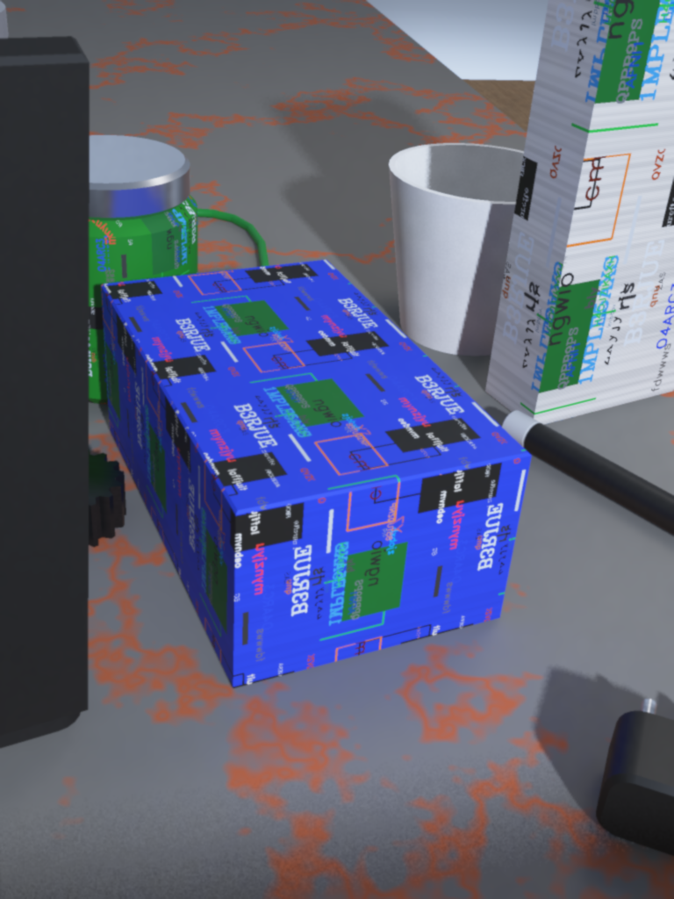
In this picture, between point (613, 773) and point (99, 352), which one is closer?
point (613, 773)

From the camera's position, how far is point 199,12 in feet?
3.940

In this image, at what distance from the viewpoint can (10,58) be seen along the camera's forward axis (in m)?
0.160

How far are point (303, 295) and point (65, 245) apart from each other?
223 millimetres

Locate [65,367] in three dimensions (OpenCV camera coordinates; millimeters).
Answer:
(-53, -16, 206)

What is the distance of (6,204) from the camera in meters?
0.176

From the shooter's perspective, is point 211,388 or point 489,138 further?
point 489,138

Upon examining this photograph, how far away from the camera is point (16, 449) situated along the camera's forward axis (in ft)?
0.708

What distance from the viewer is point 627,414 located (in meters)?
0.479

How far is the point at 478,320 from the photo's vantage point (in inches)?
19.85

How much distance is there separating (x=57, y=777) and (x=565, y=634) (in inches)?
6.60

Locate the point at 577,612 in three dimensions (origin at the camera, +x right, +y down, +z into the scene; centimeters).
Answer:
(8.2, 5.6, 36.1)

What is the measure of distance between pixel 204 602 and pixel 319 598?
4.2 centimetres

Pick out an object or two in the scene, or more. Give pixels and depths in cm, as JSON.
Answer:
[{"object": "cup", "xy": [452, 240], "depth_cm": 47.9}]

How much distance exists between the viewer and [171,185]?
417 millimetres

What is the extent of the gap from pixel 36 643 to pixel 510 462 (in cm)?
14.5

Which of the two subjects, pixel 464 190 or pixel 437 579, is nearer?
pixel 437 579

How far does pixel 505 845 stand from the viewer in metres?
0.279
